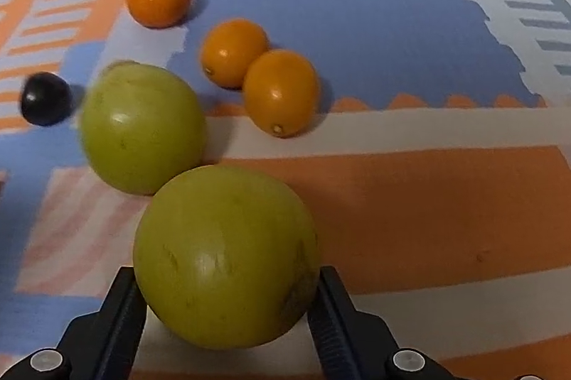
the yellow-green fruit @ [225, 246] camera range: 8.9 centimetres
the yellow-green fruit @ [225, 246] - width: 4.4 centimetres
